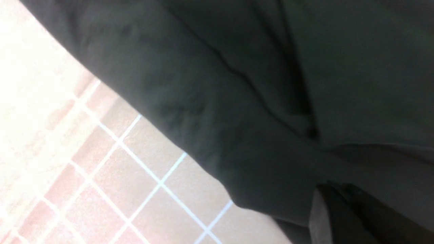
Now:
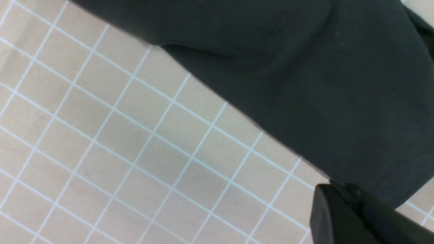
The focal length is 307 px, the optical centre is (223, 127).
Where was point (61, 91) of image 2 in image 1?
[110, 228]
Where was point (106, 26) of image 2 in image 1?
[181, 153]
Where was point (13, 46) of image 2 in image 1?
[68, 159]
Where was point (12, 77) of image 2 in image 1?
[60, 197]
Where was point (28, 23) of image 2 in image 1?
[90, 133]
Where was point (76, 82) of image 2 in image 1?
[131, 221]
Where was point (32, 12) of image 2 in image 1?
[98, 120]
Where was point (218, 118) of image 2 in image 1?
out of view
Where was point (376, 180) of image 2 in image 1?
out of view
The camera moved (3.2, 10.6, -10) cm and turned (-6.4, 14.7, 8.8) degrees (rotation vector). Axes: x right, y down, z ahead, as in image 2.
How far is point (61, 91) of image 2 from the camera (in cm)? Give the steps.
Match in image 1: (110, 228)
Lens distortion: small
Corrected for the turn = (110, 228) rotated by (6.4, -14.7, -8.8) degrees = (32, 226)
Shift in y = 226 − 91 = 135 px
Pixels from centre = 226 − 127 = 99 px
Depth = (focal length × move down − pixels from centre × move ahead) / shift = (307 × 10.6 − 99 × (-10)) / 135 = (3254.2 − (-990)) / 135 = 4244.2 / 135 = 31.4 cm
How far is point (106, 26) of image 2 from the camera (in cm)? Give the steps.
Match in image 1: (181, 153)
Lens distortion: small
Corrected for the turn = (181, 153) rotated by (6.4, -14.7, -8.8) degrees = (99, 132)
Shift in y = 132 − 26 = 106 px
Pixels from centre = 132 − 127 = 5 px
Depth = (focal length × move down − pixels from centre × move ahead) / shift = (307 × 10.6 − 5 × (-10)) / 106 = (3254.2 − (-50)) / 106 = 3304.2 / 106 = 31.2 cm
